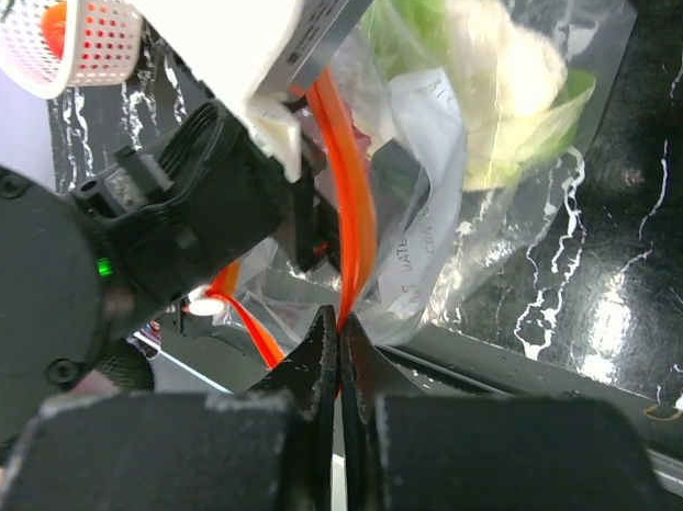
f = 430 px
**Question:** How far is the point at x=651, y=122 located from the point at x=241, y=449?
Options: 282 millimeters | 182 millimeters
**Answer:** 282 millimeters

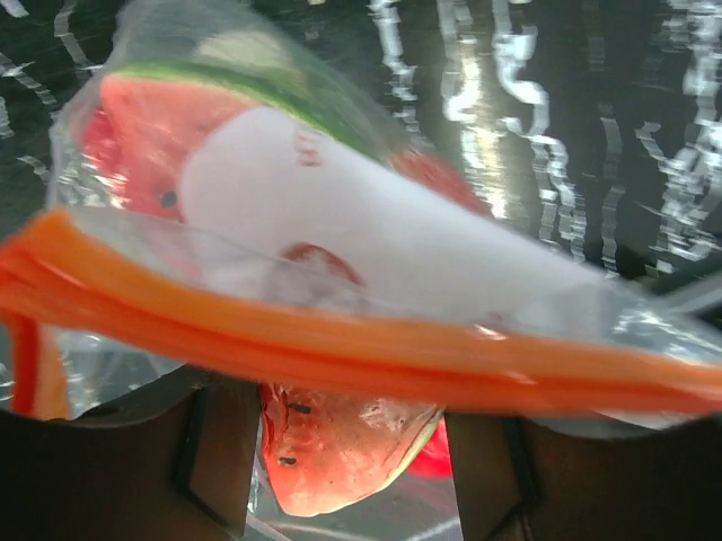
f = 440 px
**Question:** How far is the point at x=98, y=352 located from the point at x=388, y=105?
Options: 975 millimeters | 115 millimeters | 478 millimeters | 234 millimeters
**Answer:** 234 millimeters

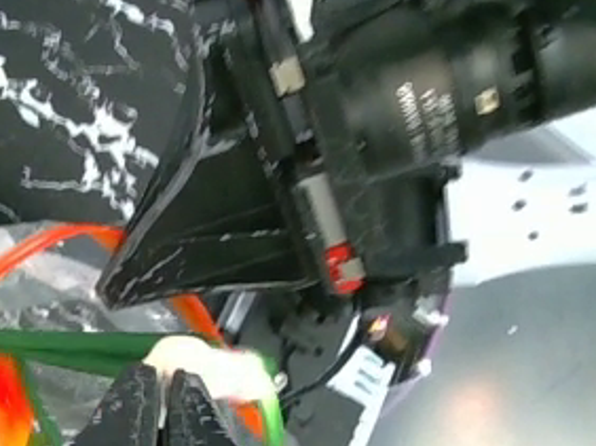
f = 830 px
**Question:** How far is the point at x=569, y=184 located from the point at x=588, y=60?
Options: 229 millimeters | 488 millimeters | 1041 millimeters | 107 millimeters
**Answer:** 229 millimeters

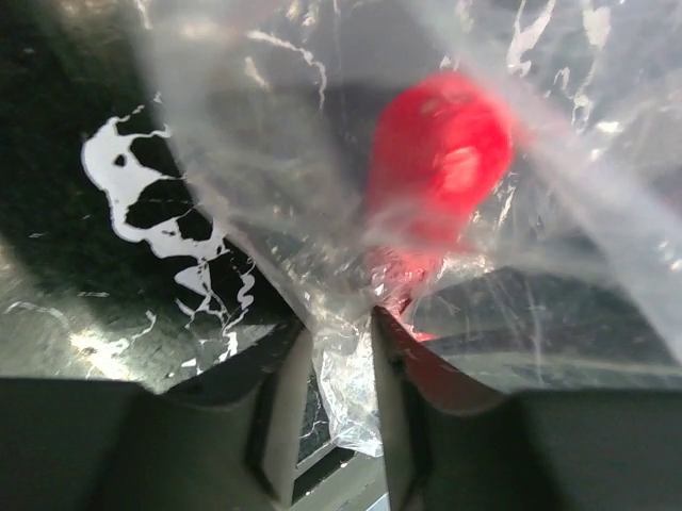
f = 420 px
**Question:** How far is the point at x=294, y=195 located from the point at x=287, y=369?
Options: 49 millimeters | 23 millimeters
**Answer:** 49 millimeters

